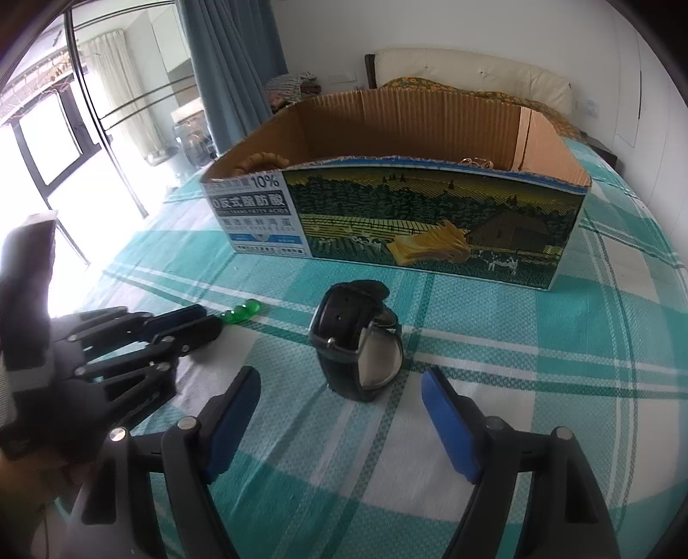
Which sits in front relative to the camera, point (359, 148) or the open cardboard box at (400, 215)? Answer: It looks like the open cardboard box at (400, 215) is nearer.
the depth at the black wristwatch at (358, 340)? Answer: Estimated at 8.5cm.
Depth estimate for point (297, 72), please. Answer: About 177.5cm from the camera.
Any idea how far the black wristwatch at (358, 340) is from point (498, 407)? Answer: Just about 9.4cm.
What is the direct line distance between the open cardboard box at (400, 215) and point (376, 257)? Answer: approx 4.3cm
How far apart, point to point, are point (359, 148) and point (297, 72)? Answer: approx 244.2cm
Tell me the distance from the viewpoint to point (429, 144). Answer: Close to 26.8cm.
